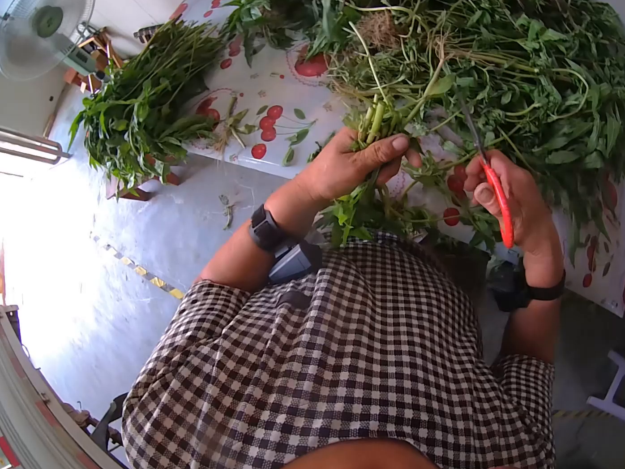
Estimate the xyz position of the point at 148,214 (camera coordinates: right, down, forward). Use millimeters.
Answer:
(-1007, -130, 1467)

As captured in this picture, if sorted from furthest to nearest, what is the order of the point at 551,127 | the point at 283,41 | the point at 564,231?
the point at 283,41 > the point at 564,231 > the point at 551,127

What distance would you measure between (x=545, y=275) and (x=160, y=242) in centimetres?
165.8

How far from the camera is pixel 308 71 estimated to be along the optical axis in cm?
40.3

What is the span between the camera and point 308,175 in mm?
286

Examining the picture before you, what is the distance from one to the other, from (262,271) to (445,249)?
0.399 meters

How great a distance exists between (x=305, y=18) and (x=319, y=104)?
205 millimetres

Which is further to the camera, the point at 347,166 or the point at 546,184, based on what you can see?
the point at 546,184

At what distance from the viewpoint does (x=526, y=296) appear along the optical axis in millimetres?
256

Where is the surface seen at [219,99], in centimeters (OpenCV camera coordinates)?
(-17.4, -24.6, 44.1)

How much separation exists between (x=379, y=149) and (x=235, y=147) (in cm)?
26.5

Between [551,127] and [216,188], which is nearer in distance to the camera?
[551,127]

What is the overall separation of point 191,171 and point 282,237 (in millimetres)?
1286

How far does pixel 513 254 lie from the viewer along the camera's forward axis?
1.076 ft

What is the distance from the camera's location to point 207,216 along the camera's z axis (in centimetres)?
132.0

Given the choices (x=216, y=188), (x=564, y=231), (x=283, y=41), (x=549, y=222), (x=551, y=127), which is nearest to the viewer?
(x=549, y=222)

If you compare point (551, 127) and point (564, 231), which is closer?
point (551, 127)

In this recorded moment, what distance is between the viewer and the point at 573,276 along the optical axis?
30.5 cm

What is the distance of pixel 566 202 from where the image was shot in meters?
0.314

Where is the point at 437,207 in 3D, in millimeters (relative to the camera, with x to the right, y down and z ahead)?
(174, -40, 359)

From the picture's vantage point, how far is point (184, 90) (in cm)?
44.8

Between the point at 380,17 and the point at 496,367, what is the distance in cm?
52.1

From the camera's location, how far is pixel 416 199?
1.176 ft
